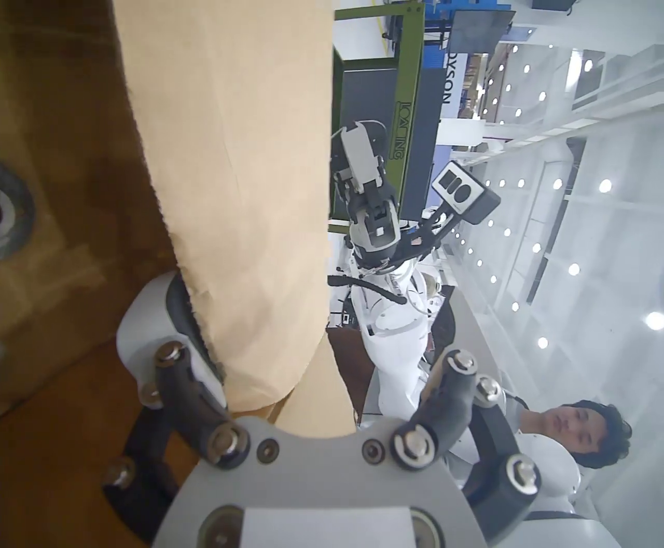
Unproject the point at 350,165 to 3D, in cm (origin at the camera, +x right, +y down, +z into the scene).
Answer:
(2.4, -9.6, 21.1)

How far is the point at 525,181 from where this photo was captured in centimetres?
499.1

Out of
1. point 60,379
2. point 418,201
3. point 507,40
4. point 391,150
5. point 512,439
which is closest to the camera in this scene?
point 512,439

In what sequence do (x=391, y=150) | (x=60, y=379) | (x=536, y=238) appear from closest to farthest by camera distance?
(x=60, y=379), (x=391, y=150), (x=536, y=238)

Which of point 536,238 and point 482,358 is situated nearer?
point 482,358

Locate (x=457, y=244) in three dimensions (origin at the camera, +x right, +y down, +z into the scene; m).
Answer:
(3.850, -0.937, 7.060)

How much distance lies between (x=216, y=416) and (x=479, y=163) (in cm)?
857.1

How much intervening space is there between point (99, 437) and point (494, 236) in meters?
7.265

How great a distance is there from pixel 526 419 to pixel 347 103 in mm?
1399

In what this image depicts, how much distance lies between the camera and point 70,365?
0.533ft

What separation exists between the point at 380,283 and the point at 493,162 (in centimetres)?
788.2

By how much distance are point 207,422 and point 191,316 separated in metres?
0.046

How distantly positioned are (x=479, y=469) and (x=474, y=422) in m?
0.014

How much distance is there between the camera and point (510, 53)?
487.2 centimetres

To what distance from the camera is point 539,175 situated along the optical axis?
4543 millimetres

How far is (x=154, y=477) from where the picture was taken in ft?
0.205

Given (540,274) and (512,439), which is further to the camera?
(540,274)

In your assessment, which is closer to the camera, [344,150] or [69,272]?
[69,272]

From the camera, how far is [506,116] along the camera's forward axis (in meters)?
5.116

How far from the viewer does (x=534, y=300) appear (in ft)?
14.140

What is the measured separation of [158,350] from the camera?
0.075m

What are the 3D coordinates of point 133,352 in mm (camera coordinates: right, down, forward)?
(-61, 24, 77)

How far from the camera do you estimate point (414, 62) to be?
70.7 centimetres
